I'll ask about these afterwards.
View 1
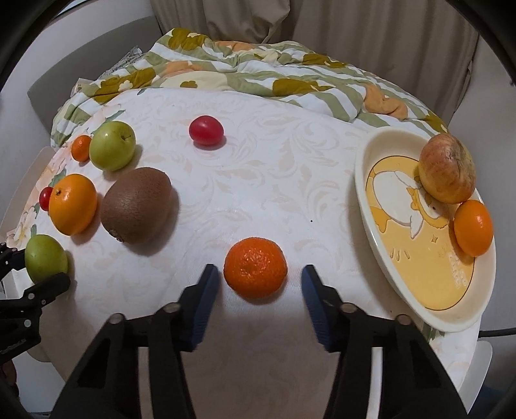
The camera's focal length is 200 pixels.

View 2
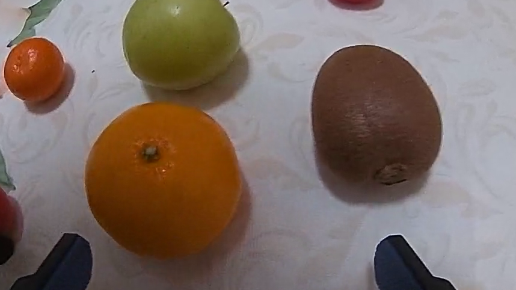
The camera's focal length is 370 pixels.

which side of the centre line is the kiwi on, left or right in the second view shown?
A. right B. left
A
